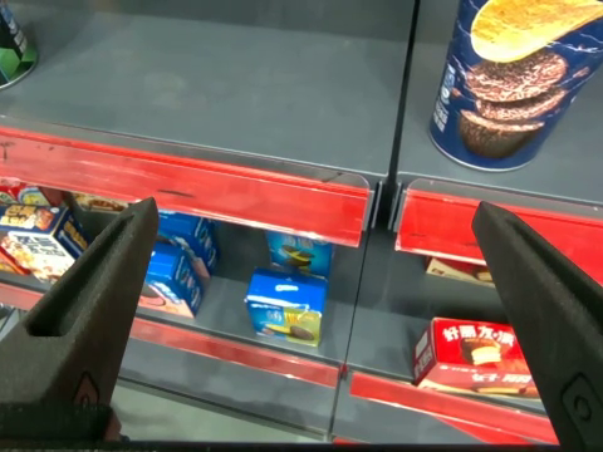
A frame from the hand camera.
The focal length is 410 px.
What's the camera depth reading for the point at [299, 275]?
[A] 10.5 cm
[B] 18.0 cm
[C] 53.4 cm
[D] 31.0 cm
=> [C]
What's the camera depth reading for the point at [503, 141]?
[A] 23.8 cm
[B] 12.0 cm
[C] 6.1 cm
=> [A]
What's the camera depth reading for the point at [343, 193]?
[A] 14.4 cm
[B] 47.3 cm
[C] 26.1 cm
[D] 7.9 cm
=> [C]
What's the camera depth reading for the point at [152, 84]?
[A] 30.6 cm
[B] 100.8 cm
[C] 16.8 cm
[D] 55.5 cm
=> [A]
